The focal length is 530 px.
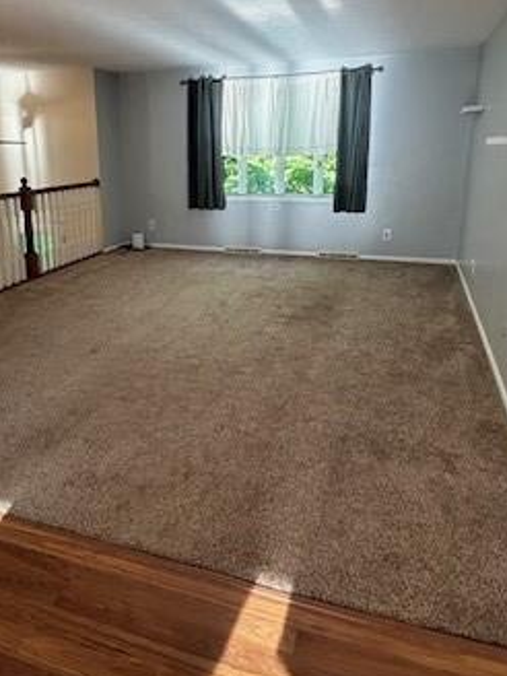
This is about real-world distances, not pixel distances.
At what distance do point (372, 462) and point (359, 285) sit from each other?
303 cm

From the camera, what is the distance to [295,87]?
232 inches

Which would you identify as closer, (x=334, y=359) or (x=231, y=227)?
(x=334, y=359)

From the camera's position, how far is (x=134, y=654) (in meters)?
1.51

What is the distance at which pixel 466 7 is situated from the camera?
12.0 feet

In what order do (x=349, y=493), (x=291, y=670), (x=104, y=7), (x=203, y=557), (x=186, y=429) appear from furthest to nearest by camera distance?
(x=104, y=7), (x=186, y=429), (x=349, y=493), (x=203, y=557), (x=291, y=670)

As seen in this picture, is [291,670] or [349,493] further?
[349,493]

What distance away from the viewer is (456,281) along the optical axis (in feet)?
17.7

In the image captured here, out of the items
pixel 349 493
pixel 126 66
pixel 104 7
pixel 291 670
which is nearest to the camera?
pixel 291 670

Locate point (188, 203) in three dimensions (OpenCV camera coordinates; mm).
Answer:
(-849, -1729, 6540)

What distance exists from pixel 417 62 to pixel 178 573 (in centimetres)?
554

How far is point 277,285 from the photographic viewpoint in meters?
5.17

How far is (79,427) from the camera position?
2.58m

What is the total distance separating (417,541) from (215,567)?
0.71m

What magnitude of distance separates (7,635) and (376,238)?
549 centimetres

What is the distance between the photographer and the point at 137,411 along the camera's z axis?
276cm

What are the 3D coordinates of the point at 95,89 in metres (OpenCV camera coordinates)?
(-1.89, -2.97, 5.93)

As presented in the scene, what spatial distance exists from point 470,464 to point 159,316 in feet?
8.44

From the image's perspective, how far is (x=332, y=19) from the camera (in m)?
3.84

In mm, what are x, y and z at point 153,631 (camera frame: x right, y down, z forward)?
(-299, 832, 1586)

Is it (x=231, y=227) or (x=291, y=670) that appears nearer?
(x=291, y=670)

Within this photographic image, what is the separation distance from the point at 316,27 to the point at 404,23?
2.24 feet

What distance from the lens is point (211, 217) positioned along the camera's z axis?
660 centimetres
